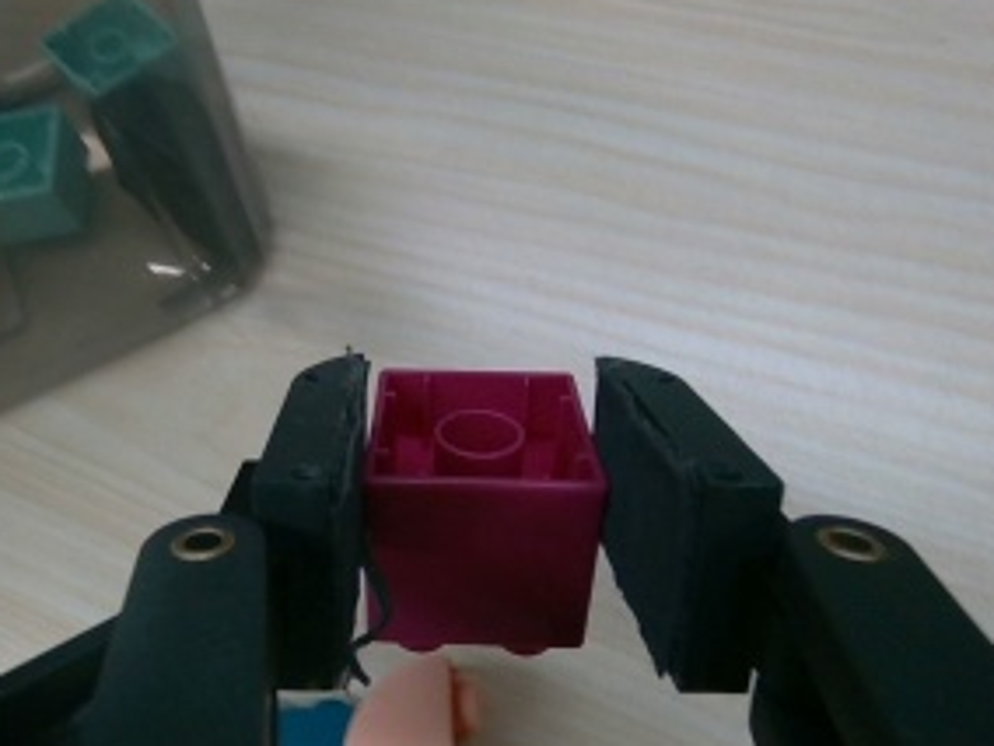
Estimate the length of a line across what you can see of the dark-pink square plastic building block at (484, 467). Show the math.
Actual span ~ 4.0 cm
Edges: (481, 641), (487, 372)
Span in pixels = sqrt((487 - 481)**2 + (641 - 372)**2) = 269 px
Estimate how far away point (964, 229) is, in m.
0.198
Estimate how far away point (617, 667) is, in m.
0.163
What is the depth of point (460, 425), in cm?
10.9
